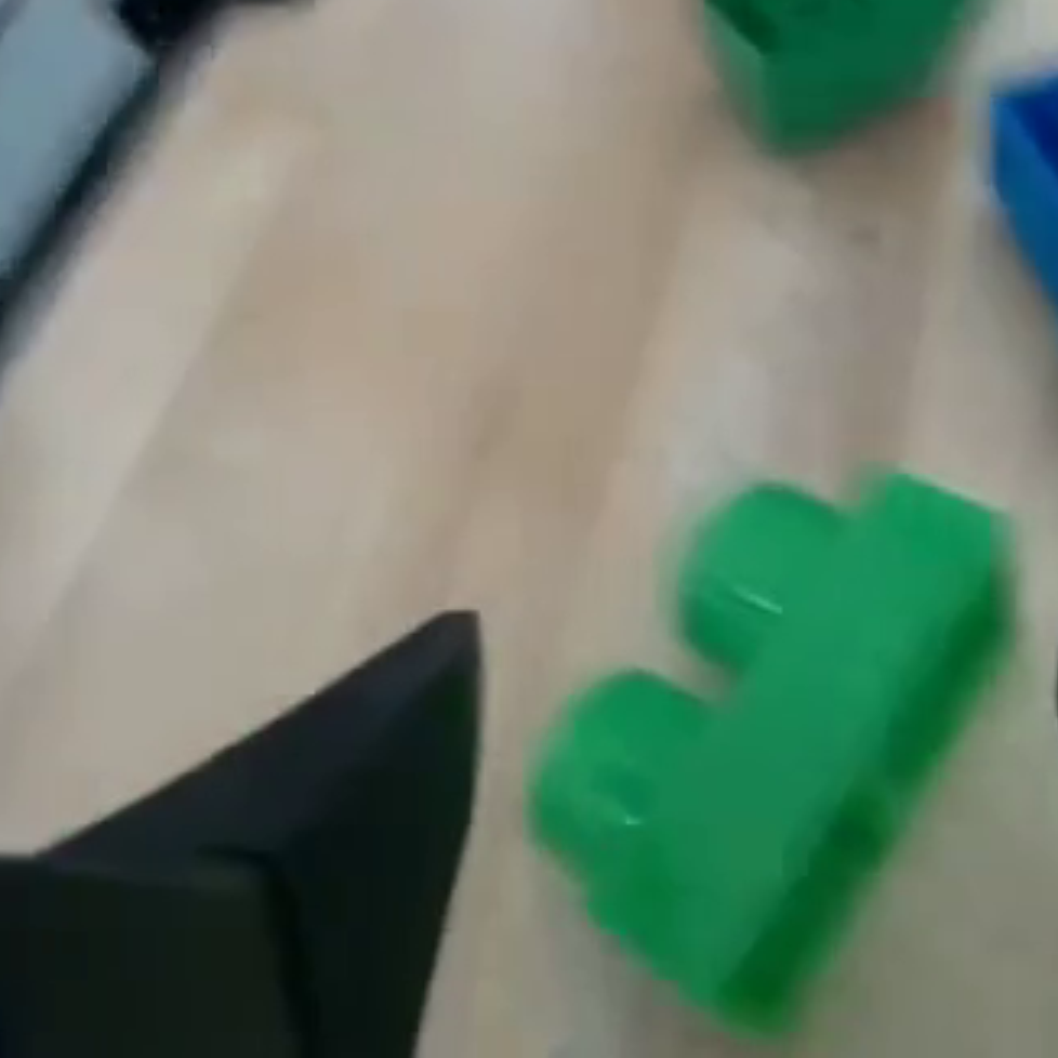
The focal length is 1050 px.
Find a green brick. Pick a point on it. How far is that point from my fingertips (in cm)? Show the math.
Where the fingertips would meet: at (786, 657), depth ≈ 10.9 cm
Green brick: at (718, 803), depth ≈ 11.0 cm
Forward = object depth − fingertip depth = 11.0 − 10.9 = 0.1 cm
Right of the fingertips ≈ -0.7 cm
Down from the fingertips ≈ 1.6 cm
Straight-line distance = √(forward² + right² + down²) = √(0.1² + (-0.7)² + 1.6²) = 1.7 cm
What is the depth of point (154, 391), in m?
0.200
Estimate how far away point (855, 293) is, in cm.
18.0
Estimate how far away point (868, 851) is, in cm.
12.1
